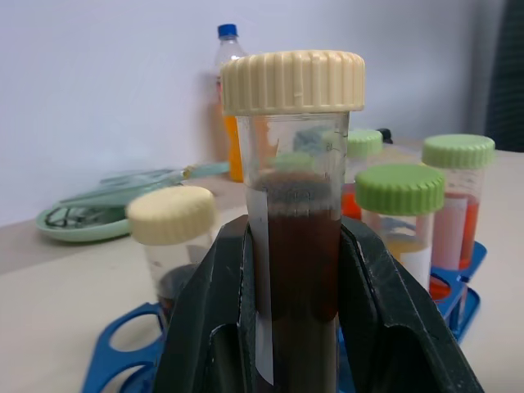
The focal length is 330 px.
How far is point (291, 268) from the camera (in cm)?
7.7
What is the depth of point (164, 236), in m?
0.126
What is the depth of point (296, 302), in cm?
7.9
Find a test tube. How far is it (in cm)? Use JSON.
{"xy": [399, 196], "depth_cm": 12.6}
